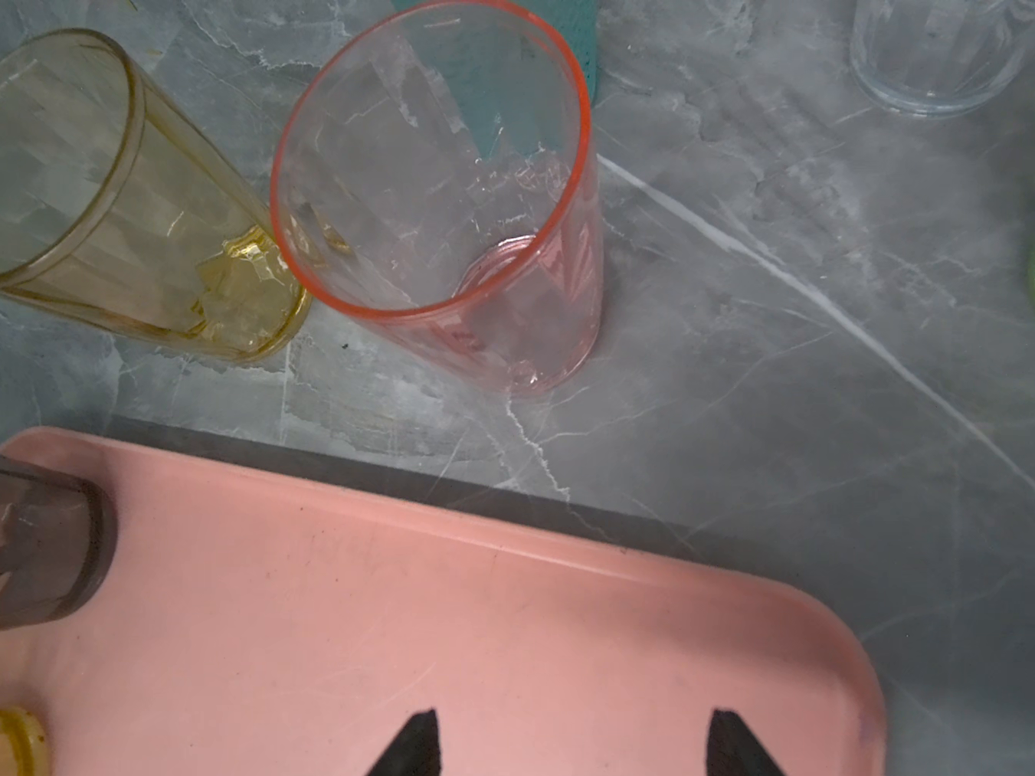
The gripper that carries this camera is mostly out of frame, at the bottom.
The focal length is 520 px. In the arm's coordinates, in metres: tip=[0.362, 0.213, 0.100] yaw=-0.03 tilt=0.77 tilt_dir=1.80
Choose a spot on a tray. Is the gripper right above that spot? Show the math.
Tray: pixel (297, 610)
Spot straight below the gripper: (619, 674)
Gap right in the picture ≈ -0.127 m
Gap up in the picture ≈ 0.018 m
Picture right, in the arm's axes = (cos(yaw), sin(yaw)) = (cos(-0.03), sin(-0.03)) = (1.000, -0.030)
Picture up, in the arm's axes = (-sin(yaw), cos(yaw)) = (0.030, 1.000)
Move = gap right * picture right + gap up * picture up = -0.127 * (1.000, -0.030) + 0.018 * (0.030, 1.000) = (-0.126, 0.022) m
New position = tip + move = (0.362, 0.213) + (-0.126, 0.022) = (0.236, 0.235) m
Distance to move = sqrt((-0.126)^2 + 0.022^2) = 0.128 m
Lined up (within 0.02 m)? 0.128 >= 0.02, so no
